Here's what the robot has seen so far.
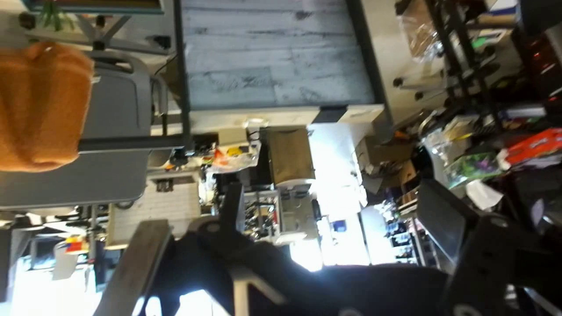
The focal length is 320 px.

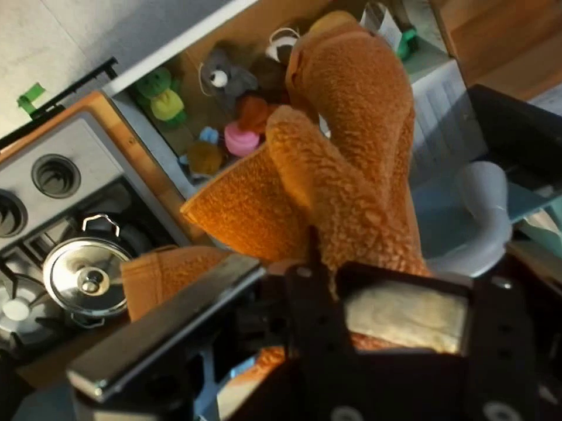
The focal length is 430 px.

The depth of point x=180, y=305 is 10.7 centimeters.
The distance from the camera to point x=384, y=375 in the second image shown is 8.8 centimeters.
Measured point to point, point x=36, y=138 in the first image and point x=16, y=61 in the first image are 11.7 centimeters apart.
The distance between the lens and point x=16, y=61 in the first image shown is 45.1 centimeters.
